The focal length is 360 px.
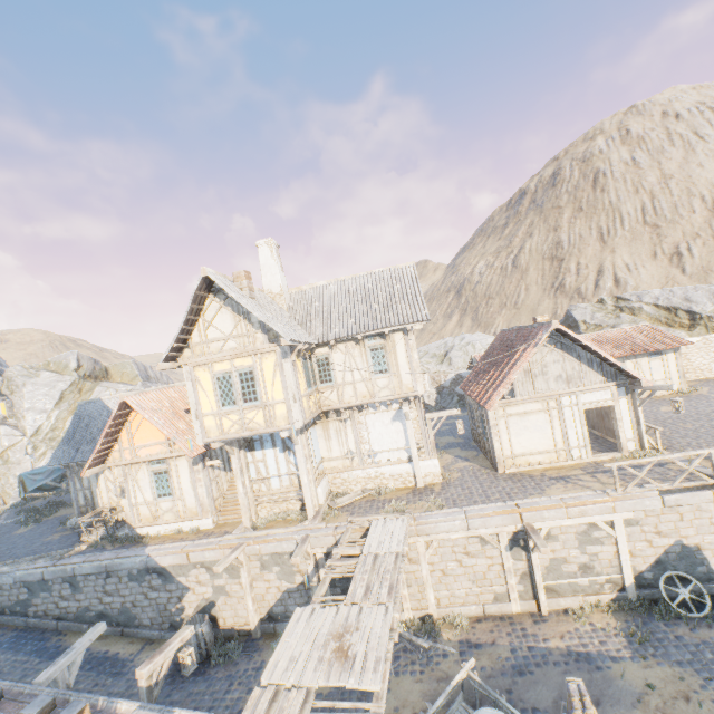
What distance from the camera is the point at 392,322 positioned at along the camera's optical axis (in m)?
15.0

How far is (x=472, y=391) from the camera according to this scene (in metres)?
18.6

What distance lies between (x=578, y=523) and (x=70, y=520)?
2365 cm

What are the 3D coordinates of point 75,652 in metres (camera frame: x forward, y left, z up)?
(9.07, 7.16, -7.50)

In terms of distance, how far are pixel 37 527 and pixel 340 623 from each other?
21.4m

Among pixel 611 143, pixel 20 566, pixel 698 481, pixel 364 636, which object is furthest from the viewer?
pixel 611 143

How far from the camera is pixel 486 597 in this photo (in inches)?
479

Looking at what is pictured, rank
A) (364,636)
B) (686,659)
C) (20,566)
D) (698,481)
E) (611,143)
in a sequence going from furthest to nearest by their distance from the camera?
1. (611,143)
2. (20,566)
3. (698,481)
4. (686,659)
5. (364,636)

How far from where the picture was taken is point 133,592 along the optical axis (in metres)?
13.9

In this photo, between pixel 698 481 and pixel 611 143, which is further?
pixel 611 143

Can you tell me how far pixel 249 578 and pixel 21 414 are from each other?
36682mm

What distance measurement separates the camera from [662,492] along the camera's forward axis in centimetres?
1149

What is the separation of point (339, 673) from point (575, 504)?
8986 mm

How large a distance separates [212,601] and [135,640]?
3.44m

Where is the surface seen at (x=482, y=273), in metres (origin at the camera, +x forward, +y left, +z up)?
(77.38, -27.20, 18.01)

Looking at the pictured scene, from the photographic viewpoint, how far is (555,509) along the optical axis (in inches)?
460

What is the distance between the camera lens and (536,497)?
12750mm

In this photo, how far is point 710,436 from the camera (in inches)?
595

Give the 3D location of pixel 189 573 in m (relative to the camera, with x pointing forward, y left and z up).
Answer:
(13.57, 6.38, -8.25)

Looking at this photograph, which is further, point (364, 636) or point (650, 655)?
point (650, 655)

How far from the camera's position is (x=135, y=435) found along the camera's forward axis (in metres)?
15.6

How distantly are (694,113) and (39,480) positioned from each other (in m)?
105

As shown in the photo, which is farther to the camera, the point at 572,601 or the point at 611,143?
the point at 611,143
